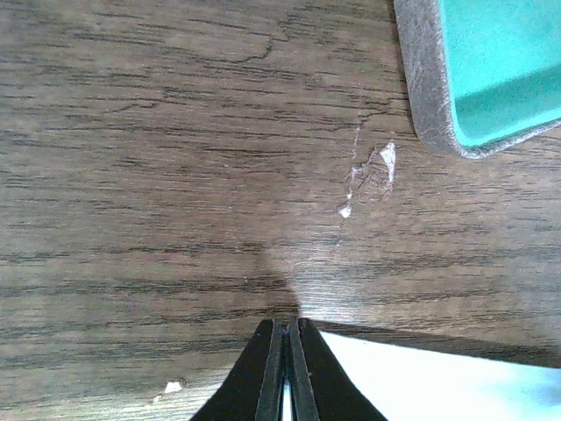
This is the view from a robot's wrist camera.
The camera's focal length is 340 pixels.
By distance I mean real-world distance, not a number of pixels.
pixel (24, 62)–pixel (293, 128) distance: 6 centimeters.
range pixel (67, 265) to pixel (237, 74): 6 centimeters.
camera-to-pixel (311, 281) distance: 10 centimeters.
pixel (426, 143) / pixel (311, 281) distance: 5 centimeters.
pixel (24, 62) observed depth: 7 centimeters.
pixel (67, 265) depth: 8 centimeters.
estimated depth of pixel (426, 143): 9 centimeters.
